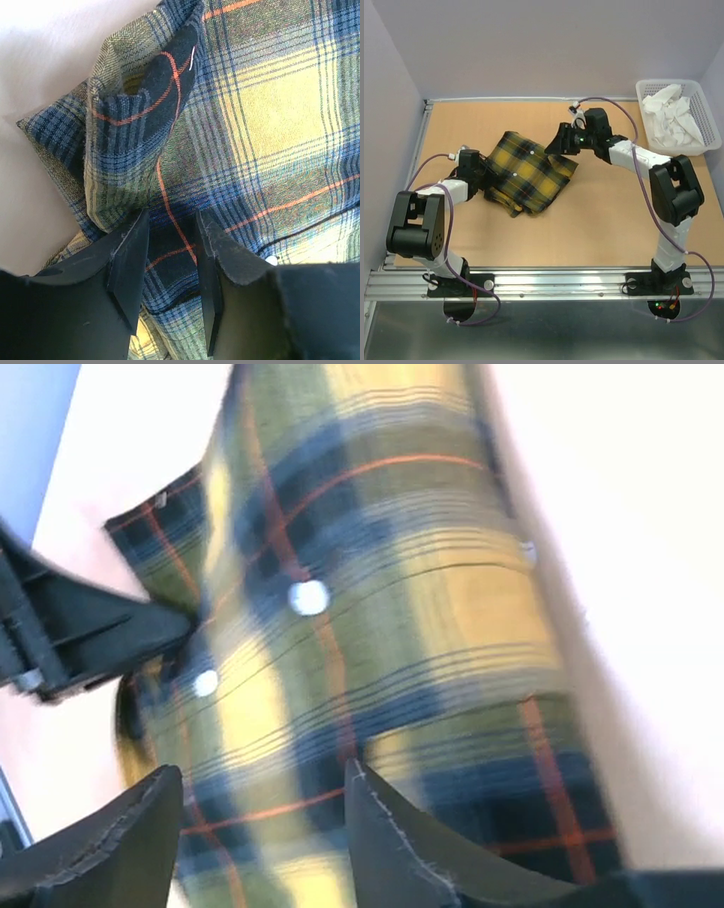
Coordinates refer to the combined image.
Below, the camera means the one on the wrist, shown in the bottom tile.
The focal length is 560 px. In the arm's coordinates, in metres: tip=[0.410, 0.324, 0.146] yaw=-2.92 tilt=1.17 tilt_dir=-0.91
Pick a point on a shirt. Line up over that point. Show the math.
Shirt: at (366, 612)
Spot straight below the gripper: (405, 771)
Gap right in the image ≈ -0.013 m
Gap up in the image ≈ 0.058 m
Image right, in the arm's axes = (cos(yaw), sin(yaw)) = (cos(-2.92), sin(-2.92)) = (-0.976, -0.220)
Image up, in the arm's axes = (-sin(yaw), cos(yaw)) = (0.220, -0.976)
Move = gap right · image right + gap up · image up = -0.013 · (-0.976, -0.220) + 0.058 · (0.220, -0.976) = (0.025, -0.054) m
New position = tip + move = (0.410, 0.324) + (0.025, -0.054) = (0.435, 0.270) m
Length of the move = √(0.025² + (-0.054)²) = 0.060 m
Lined up already (within 0.02 m)? 0.060 ≥ 0.02, so no
